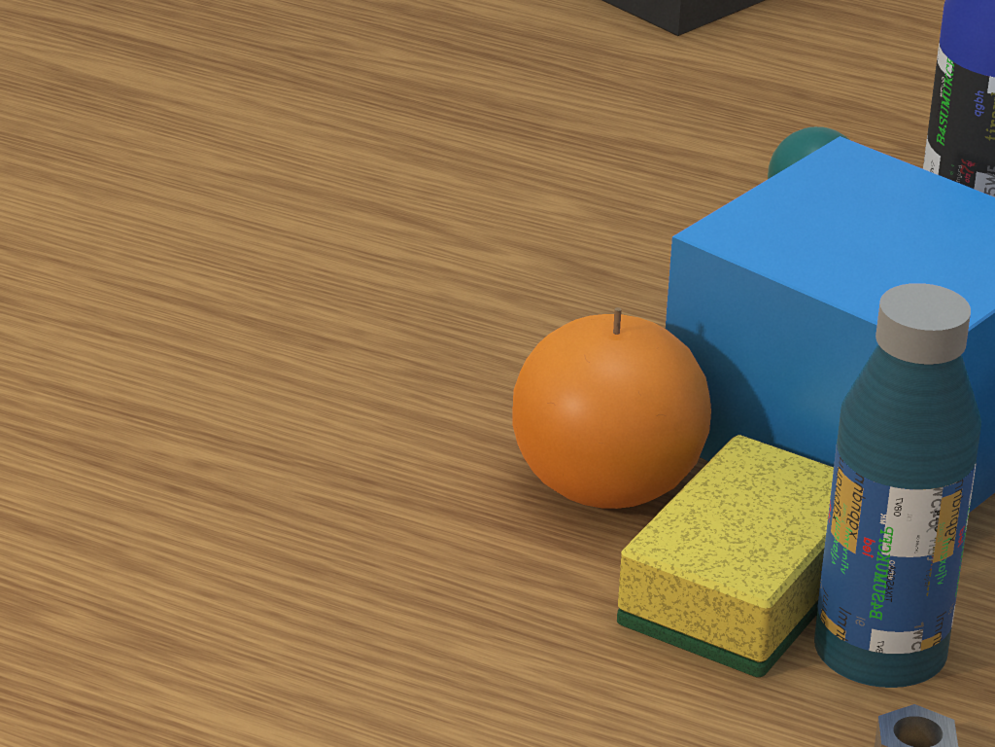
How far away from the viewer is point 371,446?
1.148 meters

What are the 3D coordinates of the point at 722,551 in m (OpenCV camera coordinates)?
(0.079, 0.062, 1.042)

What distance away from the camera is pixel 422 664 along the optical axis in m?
1.035

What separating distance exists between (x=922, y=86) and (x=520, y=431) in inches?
16.26

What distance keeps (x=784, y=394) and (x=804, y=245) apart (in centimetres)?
5.6

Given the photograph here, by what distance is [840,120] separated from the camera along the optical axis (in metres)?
1.394

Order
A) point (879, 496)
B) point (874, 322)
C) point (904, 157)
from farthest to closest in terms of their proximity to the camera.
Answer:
point (904, 157)
point (874, 322)
point (879, 496)

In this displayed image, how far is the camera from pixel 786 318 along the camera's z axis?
42.92 inches

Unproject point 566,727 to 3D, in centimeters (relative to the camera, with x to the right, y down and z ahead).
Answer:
(2.4, 12.0, 100.9)

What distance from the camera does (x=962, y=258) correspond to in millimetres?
1104

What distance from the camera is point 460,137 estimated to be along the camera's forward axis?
136.6cm

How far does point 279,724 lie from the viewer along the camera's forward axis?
1.005 meters

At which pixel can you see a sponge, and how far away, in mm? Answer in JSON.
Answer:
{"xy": [733, 558], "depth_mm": 1038}

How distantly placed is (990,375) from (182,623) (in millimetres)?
309

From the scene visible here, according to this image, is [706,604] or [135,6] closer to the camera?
[706,604]

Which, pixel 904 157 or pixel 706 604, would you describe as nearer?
pixel 706 604

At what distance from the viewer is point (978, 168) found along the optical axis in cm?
123.5

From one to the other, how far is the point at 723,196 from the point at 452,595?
32.5cm
